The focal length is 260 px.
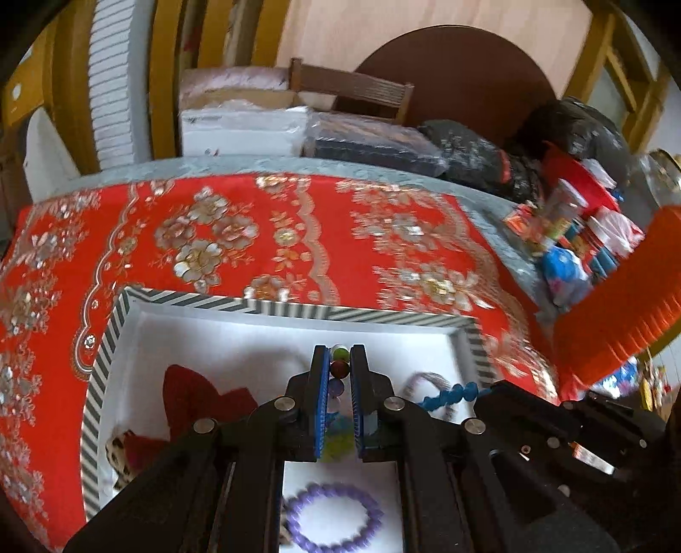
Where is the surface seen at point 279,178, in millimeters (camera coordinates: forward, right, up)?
(362, -92, 160)

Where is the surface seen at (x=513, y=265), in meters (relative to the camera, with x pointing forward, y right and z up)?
(0.412, 0.321, 0.038)

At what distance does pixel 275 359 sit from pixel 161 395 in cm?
10.3

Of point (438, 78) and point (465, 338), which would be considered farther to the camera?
point (438, 78)

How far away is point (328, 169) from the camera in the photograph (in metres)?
0.432

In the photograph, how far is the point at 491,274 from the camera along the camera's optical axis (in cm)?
35.7

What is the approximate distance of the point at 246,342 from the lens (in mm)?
203

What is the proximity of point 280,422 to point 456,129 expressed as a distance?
0.821 m

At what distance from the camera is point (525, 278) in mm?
398

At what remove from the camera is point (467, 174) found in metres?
0.641

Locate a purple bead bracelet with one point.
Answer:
(336, 521)

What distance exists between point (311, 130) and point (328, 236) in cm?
28.4

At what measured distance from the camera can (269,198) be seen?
0.337 m

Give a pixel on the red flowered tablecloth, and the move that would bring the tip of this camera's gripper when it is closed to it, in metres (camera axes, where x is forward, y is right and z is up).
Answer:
(298, 238), offset (0.172, -0.050, 0.090)

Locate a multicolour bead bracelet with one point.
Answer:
(339, 368)

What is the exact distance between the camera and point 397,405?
7.8 cm

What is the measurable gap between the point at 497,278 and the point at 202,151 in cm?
58.9

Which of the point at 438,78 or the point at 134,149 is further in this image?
the point at 438,78

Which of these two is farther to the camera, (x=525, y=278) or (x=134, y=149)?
(x=134, y=149)

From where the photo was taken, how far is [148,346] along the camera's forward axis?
17.5 centimetres
